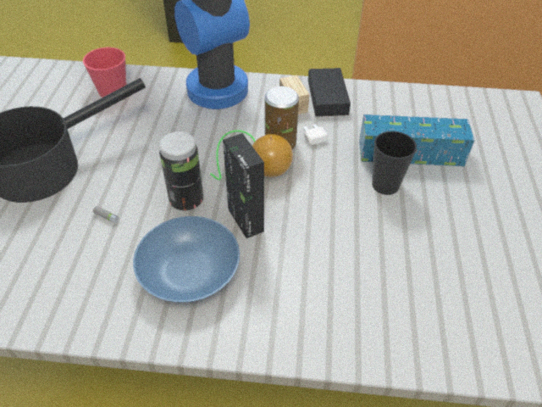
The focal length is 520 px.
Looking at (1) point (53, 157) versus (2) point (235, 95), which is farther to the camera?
(2) point (235, 95)

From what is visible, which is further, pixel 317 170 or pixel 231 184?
pixel 317 170

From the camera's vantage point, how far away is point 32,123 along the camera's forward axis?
1.043m

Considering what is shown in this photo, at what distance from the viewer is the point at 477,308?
832mm

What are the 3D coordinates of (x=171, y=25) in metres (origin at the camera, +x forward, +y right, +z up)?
(2.465, -0.469, 0.839)

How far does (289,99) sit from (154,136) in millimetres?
307

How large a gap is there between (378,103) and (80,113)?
64.2cm

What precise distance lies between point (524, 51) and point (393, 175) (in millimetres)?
1505

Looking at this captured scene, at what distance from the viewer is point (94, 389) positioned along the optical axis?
1381mm

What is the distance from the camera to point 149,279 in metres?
0.844

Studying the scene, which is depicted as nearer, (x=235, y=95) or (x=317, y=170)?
(x=317, y=170)

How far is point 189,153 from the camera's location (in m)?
0.870

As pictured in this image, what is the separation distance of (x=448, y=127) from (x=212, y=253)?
52.0 centimetres

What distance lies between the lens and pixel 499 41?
2.081 m

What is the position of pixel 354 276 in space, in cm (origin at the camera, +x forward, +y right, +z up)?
(87.0, 13.9, -12.2)

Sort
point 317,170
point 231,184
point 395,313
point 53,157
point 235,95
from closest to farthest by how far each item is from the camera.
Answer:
point 395,313
point 231,184
point 53,157
point 317,170
point 235,95

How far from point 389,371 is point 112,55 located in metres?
0.896

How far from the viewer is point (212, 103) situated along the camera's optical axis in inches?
45.36

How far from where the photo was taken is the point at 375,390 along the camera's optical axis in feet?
2.477

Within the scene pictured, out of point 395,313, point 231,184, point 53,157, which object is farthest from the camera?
point 53,157

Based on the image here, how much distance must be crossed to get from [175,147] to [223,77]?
0.331 meters

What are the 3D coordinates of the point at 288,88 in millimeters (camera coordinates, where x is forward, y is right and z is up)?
(1018, 34, 223)

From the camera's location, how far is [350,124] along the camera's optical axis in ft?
3.734
